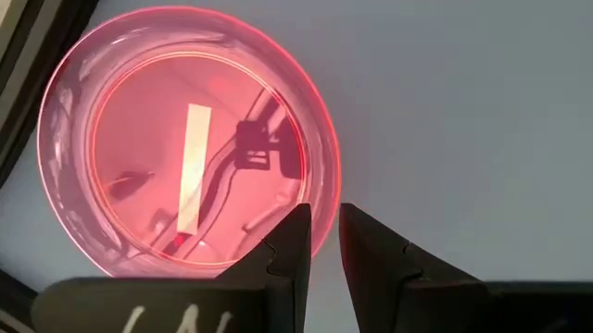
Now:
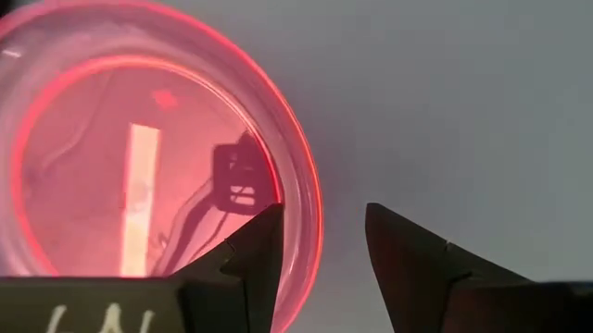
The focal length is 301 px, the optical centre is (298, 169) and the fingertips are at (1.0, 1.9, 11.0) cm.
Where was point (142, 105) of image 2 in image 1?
[197, 88]
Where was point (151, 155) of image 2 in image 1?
[204, 130]
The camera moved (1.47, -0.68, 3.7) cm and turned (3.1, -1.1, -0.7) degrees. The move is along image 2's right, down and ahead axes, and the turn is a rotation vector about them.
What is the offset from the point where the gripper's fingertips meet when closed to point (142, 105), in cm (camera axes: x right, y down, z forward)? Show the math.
In image 1: (197, 88)
Lens distortion: small
Corrected for the turn = (197, 88) rotated by (-3.1, 1.1, 0.7) degrees = (206, 105)
Parallax in x = 206 − 142 = 64 px
Pixels from centre = 206 − 298 = -92 px
Depth = (focal length × move right − pixels from centre × move ahead) ÷ parallax = (301 × 1.47 − (-92) × 3.7) ÷ 64 = (442.47 − (-340.4)) ÷ 64 = 782.87 ÷ 64 = 12.2 cm
Right of the camera = (x − centre x) × depth ÷ focal length = (142 − 298) × 12.2 ÷ 301 = -6.3 cm
Down from the camera = (y − centre y) × depth ÷ focal length = (105 − 169) × 12.2 ÷ 301 = -2.6 cm
Offset = (right, down, depth) − fingertips = (-6.3, -2.6, 12.2) − (1.0, 1.9, 11.0) = (-7.3, -4.5, 1.2) cm
Between the fingers? no
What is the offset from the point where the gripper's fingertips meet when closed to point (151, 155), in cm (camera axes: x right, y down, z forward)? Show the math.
In image 1: (204, 130)
Lens distortion: small
Corrected for the turn = (204, 130) rotated by (-3.1, 1.1, 0.7) degrees = (211, 146)
Parallax in x = 211 − 151 = 60 px
Pixels from centre = 211 − 298 = -87 px
Depth = (focal length × move right − pixels from centre × move ahead) ÷ parallax = (301 × 1.47 − (-87) × 3.7) ÷ 60 = (442.47 − (-321.9)) ÷ 60 = 764.37 ÷ 60 = 12.7 cm
Right of the camera = (x − centre x) × depth ÷ focal length = (151 − 298) × 12.7 ÷ 301 = -6.2 cm
Down from the camera = (y − centre y) × depth ÷ focal length = (155 − 169) × 12.7 ÷ 301 = -0.6 cm
Offset = (right, down, depth) − fingertips = (-6.2, -0.6, 12.7) − (1.0, 1.9, 11.0) = (-7.2, -2.5, 1.7) cm
Between the fingers? no
